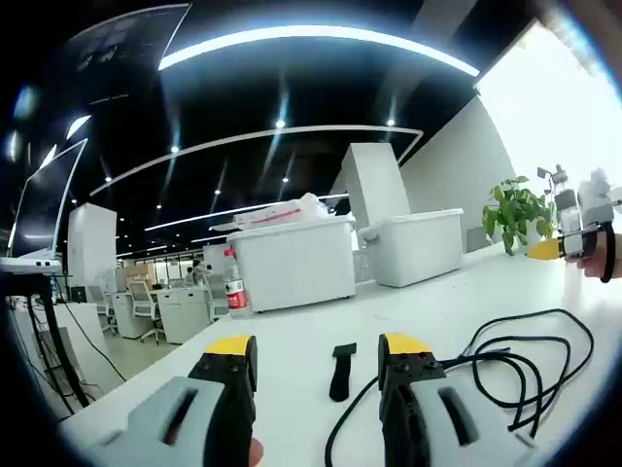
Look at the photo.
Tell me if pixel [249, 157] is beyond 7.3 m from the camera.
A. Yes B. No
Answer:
B
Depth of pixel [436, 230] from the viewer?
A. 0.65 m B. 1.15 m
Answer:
A
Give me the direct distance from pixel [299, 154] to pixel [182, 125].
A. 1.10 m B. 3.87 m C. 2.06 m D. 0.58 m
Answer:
C
